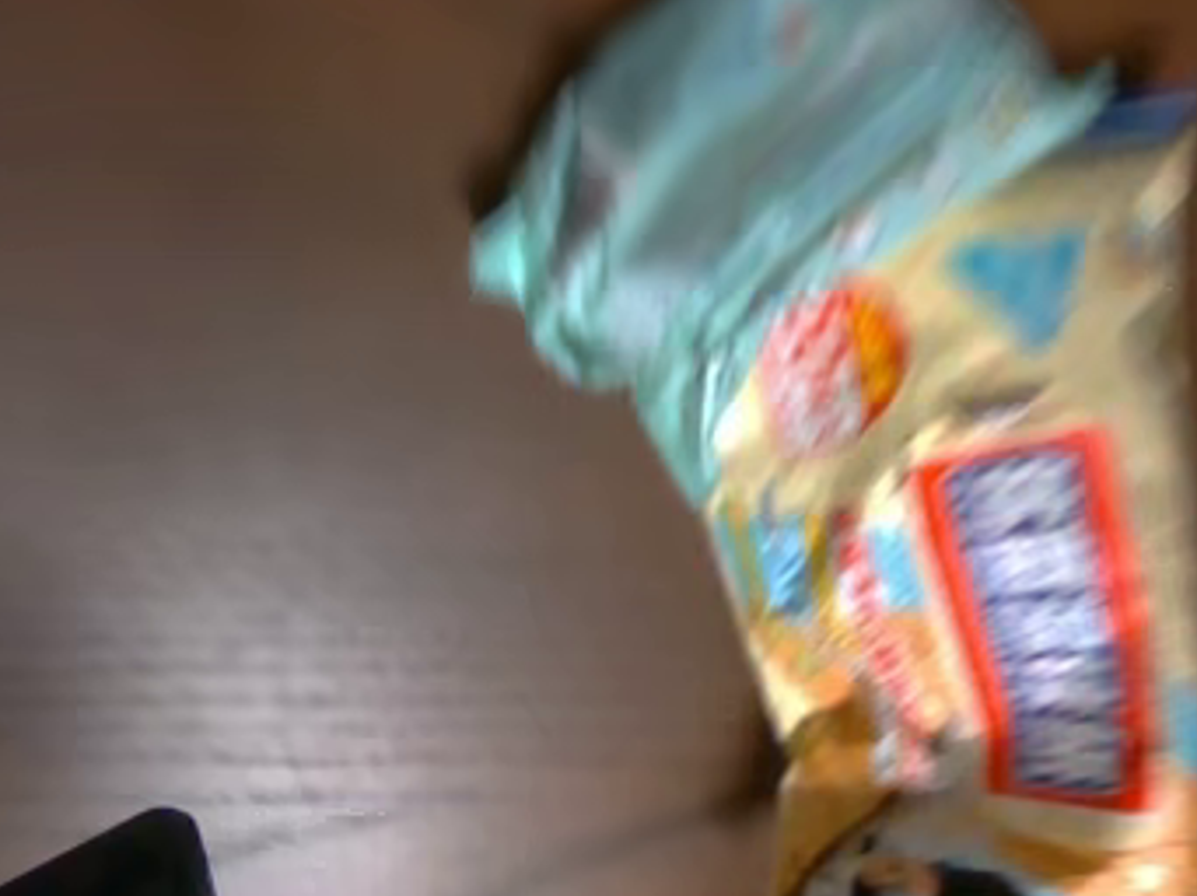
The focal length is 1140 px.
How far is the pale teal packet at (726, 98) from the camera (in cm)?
21.5
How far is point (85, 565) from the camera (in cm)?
22.5
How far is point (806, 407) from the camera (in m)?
0.238
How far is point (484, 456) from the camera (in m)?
0.250
